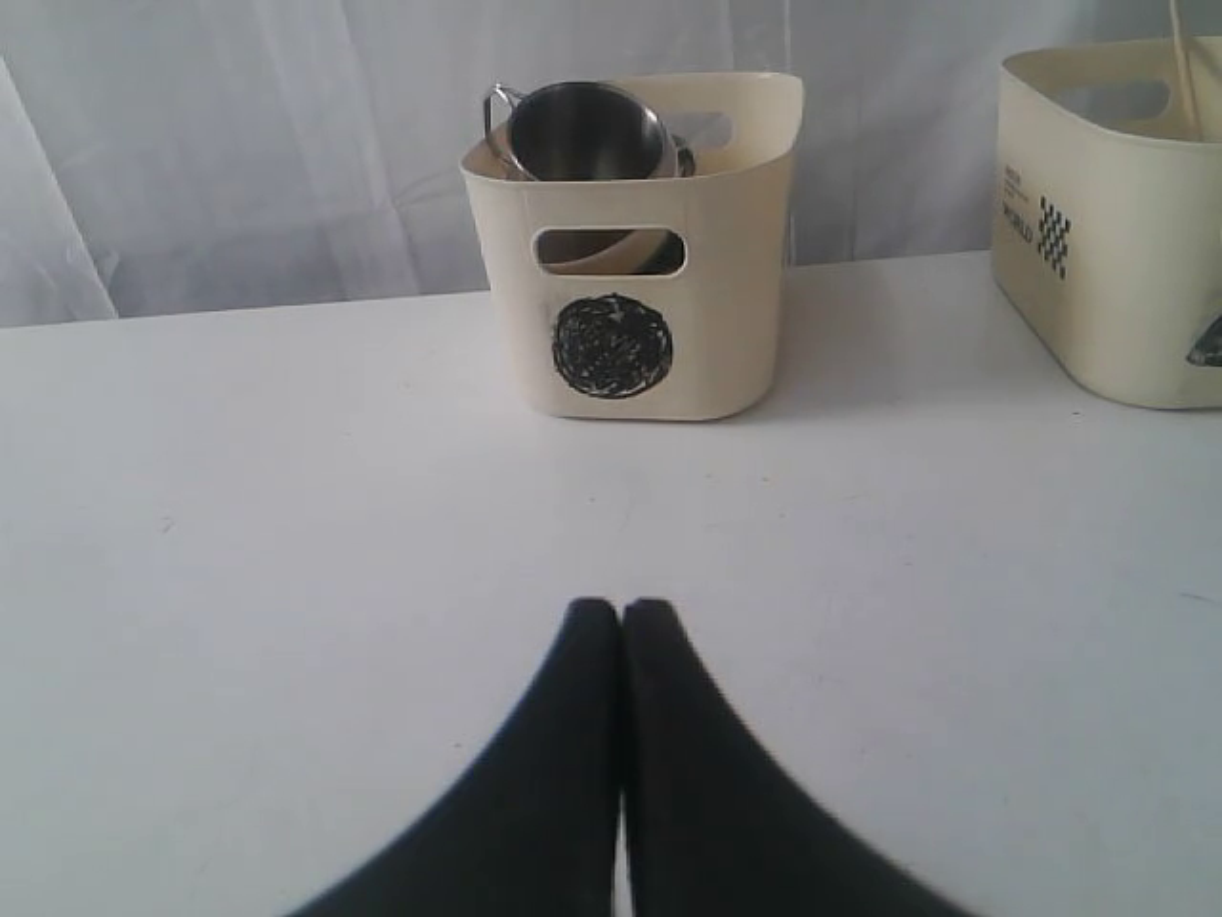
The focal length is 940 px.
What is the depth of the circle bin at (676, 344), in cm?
49.0
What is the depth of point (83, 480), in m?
0.53
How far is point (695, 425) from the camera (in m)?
0.53
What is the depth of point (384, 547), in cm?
45.2
